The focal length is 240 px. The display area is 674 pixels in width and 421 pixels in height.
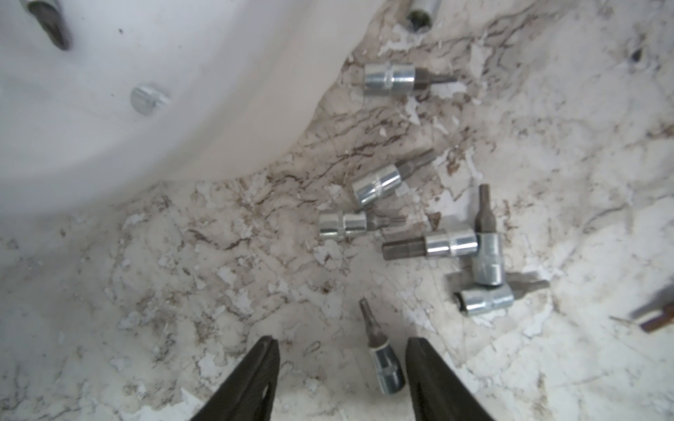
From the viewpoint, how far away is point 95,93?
0.10 metres

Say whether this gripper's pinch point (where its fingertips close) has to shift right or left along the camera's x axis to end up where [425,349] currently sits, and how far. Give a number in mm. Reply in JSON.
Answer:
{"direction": "right", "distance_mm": 31}

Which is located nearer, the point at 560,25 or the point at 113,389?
the point at 560,25

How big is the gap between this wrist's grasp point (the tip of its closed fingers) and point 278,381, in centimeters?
3.3

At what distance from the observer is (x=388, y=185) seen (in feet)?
0.29

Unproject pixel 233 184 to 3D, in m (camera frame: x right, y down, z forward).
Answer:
(-0.045, -0.012, 0.099)

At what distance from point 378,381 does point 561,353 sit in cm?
7.4

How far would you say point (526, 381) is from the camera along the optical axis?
3.75 inches

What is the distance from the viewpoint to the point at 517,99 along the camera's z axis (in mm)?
90

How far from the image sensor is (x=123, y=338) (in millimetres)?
106

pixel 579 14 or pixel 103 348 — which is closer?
pixel 579 14

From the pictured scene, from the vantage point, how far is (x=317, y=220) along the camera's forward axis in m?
0.10

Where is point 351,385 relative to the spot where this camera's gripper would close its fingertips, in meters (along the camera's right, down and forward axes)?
(0.005, 0.017, 0.005)

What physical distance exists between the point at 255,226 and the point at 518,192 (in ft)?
0.35

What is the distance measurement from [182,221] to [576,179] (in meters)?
0.16

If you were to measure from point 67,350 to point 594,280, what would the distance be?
0.23 m

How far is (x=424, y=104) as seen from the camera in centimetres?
9.3

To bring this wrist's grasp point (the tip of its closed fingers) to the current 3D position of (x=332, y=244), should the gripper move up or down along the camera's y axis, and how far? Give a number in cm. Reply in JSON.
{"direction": "up", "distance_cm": 3.9}

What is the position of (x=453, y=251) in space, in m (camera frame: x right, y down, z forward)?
(0.042, 0.013, 0.087)

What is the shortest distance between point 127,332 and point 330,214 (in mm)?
106

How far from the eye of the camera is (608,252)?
3.58 inches

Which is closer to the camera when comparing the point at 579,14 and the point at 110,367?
the point at 579,14

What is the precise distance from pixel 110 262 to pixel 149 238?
2.1cm

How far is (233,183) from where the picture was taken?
99 millimetres

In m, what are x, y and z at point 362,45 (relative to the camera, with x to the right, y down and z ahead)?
(0.009, -0.063, 0.093)
